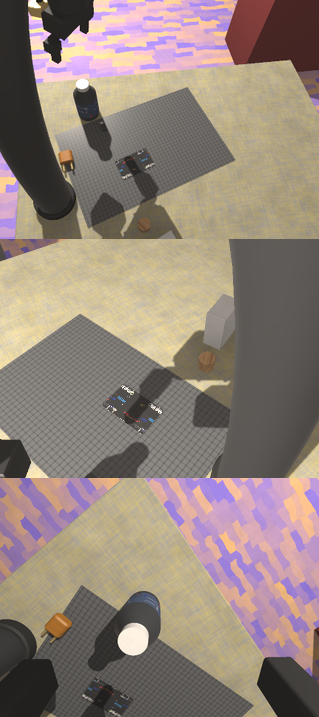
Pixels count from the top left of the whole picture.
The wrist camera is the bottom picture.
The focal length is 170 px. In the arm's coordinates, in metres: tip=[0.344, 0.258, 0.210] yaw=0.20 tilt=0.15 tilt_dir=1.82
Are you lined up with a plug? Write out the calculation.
Plug: pixel (57, 625)
Going straight down, the gripper lands at: (158, 589)
Offset right in the image: about -0.164 m
Offset up in the image: about -0.058 m
Image right, in the arm's axes = (cos(yaw), sin(yaw)) = (cos(0.20), sin(0.20)) = (0.980, 0.199)
Image up, in the arm's axes = (-sin(yaw), cos(yaw)) = (-0.199, 0.980)
Move = offset right * image right + offset up * image up = -0.164 * (0.980, 0.199) + (-0.058) * (-0.199, 0.980) = (-0.149, -0.089) m
New position = tip + move = (0.344, 0.258) + (-0.149, -0.089) = (0.195, 0.169) m
Distance to move = sqrt((-0.149)^2 + (-0.089)^2) = 0.174 m
Lined up (within 0.02 m)? 0.174 >= 0.02, so no
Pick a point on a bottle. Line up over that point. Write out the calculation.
Bottle: pixel (138, 622)
Going straight down, the gripper lands at: (158, 589)
Offset right in the image: about -0.022 m
Offset up in the image: about -0.018 m
Image right, in the arm's axes = (cos(yaw), sin(yaw)) = (cos(0.20), sin(0.20)) = (0.980, 0.199)
Image up, in the arm's axes = (-sin(yaw), cos(yaw)) = (-0.199, 0.980)
Move = offset right * image right + offset up * image up = -0.022 * (0.980, 0.199) + (-0.018) * (-0.199, 0.980) = (-0.018, -0.022) m
New position = tip + move = (0.344, 0.258) + (-0.018, -0.022) = (0.326, 0.236) m
Distance to move = sqrt((-0.018)^2 + (-0.022)^2) = 0.028 m
Lined up before moving (within 0.02 m)? 0.028 >= 0.02, so no
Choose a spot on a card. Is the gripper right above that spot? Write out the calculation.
Card: pixel (107, 697)
Going straight down, the gripper lands at: (158, 589)
Offset right in the image: about -0.099 m
Offset up in the image: about -0.212 m
Image right, in the arm's axes = (cos(yaw), sin(yaw)) = (cos(0.20), sin(0.20)) = (0.980, 0.199)
Image up, in the arm's axes = (-sin(yaw), cos(yaw)) = (-0.199, 0.980)
Move = offset right * image right + offset up * image up = -0.099 * (0.980, 0.199) + (-0.212) * (-0.199, 0.980) = (-0.055, -0.227) m
New position = tip + move = (0.344, 0.258) + (-0.055, -0.227) = (0.289, 0.031) m
Distance to move = sqrt((-0.055)^2 + (-0.227)^2) = 0.234 m
Lined up (within 0.02 m)? 0.234 >= 0.02, so no
